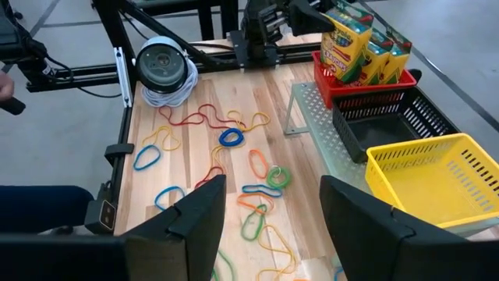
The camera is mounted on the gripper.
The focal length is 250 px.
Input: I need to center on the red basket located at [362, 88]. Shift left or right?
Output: Right, I think.
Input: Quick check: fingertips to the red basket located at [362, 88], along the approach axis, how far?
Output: 12.3 inches or so.
